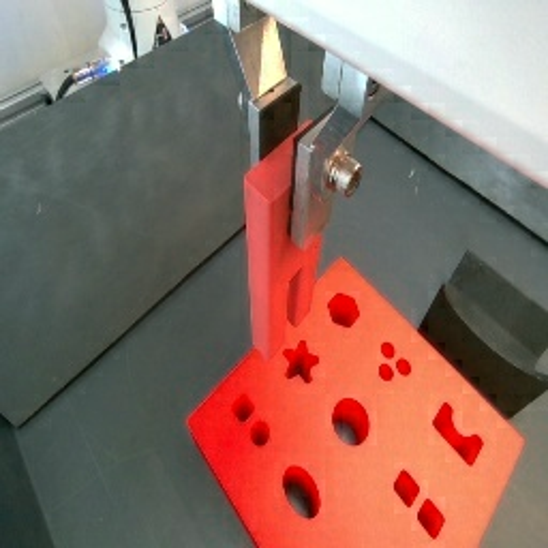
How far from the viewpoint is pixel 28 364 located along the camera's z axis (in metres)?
0.359

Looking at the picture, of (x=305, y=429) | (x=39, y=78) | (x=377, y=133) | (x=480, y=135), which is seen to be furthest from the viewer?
(x=39, y=78)

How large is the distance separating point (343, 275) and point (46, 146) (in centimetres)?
34.0

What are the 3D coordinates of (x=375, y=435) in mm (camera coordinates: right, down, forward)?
(102, 113, 315)

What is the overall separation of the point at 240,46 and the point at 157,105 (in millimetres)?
330

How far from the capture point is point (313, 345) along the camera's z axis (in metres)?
0.357

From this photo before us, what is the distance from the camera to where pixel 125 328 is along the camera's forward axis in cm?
41.4

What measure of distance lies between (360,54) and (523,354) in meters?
0.441

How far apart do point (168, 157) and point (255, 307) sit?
29.8 centimetres

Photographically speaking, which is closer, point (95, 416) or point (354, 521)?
point (354, 521)

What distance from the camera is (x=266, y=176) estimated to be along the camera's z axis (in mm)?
136

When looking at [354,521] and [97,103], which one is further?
[97,103]

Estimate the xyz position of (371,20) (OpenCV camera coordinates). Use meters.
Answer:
(0.023, -0.043, 0.074)

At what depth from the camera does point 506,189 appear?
0.504 meters

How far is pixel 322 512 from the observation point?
28.5cm

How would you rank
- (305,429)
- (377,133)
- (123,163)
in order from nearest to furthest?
(305,429), (123,163), (377,133)

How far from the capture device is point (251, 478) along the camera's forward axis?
0.297m

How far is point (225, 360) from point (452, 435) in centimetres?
24.7

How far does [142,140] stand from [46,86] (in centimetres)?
38.6

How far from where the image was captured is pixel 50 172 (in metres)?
0.350

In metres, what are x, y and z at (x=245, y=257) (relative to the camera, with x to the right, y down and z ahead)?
(-0.032, -0.019, 0.474)

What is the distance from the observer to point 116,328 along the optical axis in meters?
0.408

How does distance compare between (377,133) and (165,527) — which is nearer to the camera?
(165,527)
